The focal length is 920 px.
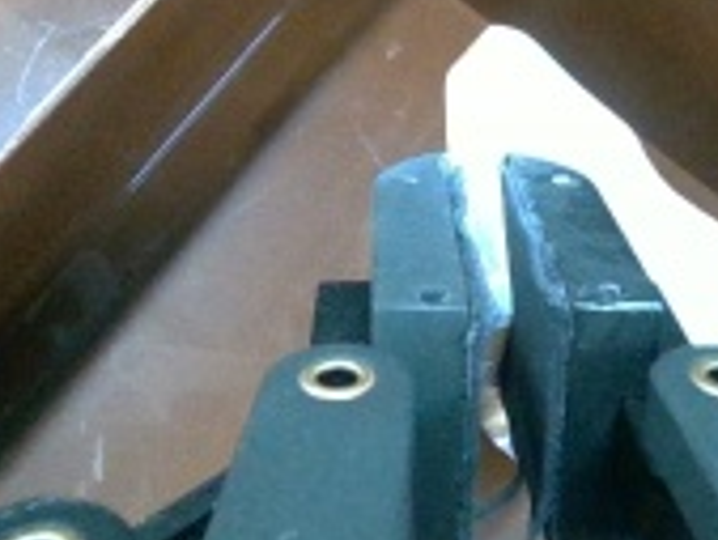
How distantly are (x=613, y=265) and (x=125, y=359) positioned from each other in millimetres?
79

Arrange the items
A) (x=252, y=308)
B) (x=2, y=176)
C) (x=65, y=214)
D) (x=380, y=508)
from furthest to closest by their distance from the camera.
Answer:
(x=252, y=308), (x=65, y=214), (x=2, y=176), (x=380, y=508)

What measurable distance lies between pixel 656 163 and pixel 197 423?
3.34 inches

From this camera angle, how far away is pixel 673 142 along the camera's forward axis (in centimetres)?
14.8

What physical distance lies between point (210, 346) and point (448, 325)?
6.8cm

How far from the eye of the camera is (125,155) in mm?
124

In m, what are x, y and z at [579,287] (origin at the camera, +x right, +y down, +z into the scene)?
(0.018, 0.001, 0.076)

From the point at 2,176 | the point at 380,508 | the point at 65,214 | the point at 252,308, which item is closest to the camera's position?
the point at 380,508

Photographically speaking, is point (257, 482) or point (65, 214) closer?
point (257, 482)

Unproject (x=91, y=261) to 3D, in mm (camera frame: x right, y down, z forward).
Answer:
(-38, -1, 134)

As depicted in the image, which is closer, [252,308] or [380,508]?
[380,508]

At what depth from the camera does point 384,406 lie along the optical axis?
0.222 feet

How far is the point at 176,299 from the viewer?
13.7cm

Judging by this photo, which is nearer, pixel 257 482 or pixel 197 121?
pixel 257 482

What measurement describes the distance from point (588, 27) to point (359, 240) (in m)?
0.048

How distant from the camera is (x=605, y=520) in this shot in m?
0.081

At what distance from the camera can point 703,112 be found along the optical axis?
5.38 inches

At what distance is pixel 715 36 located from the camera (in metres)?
0.122

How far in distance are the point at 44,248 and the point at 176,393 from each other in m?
0.029

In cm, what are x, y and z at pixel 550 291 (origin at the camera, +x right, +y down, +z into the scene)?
(1.6, 0.2, 7.7)

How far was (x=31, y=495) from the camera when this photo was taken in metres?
0.130

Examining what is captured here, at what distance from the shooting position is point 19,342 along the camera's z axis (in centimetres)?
13.2

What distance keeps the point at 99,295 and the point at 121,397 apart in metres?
0.015
